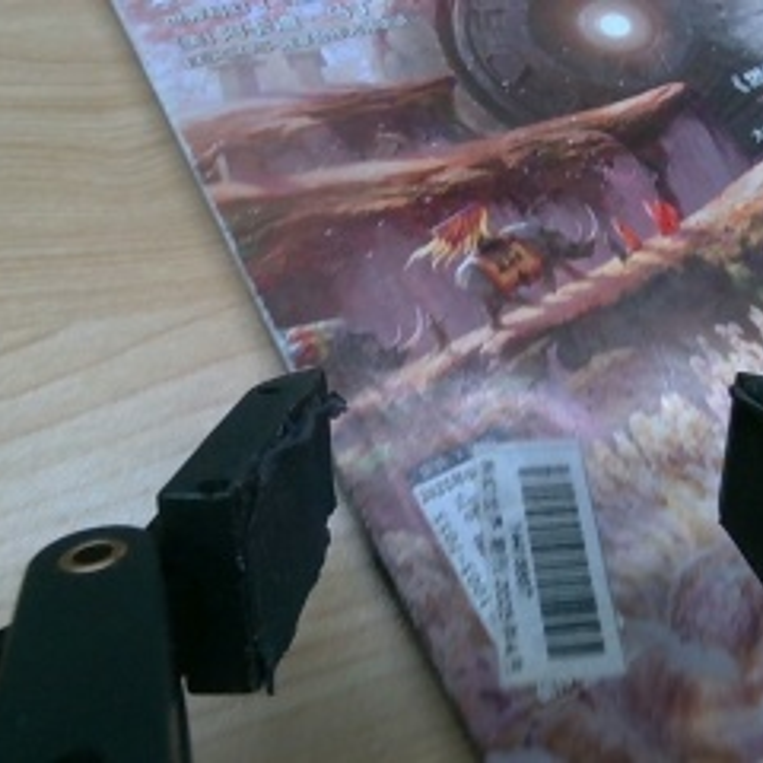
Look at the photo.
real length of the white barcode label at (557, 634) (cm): 4.1
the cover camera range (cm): 16.4
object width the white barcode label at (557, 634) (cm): 1.9
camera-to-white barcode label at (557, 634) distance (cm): 11.0
